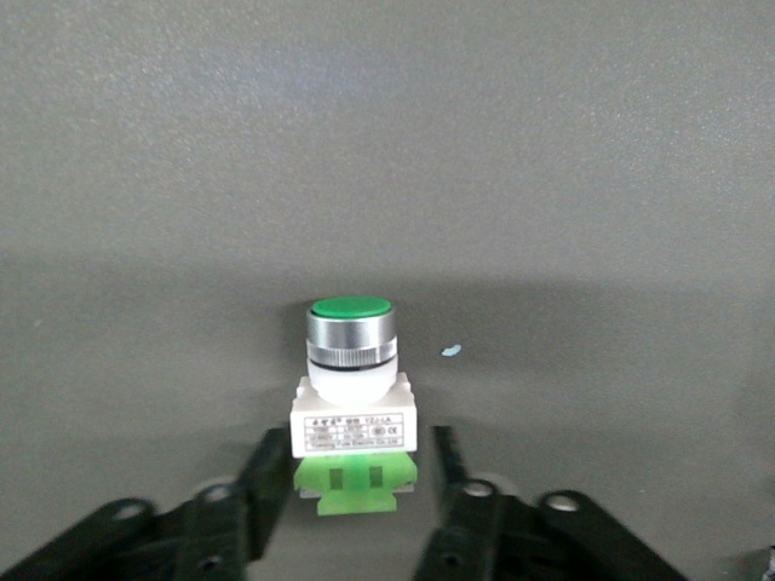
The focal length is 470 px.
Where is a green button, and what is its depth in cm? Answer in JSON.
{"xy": [340, 308], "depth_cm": 14.2}
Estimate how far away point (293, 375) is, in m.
0.161
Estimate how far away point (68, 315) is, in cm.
15.1
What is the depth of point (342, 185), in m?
0.150
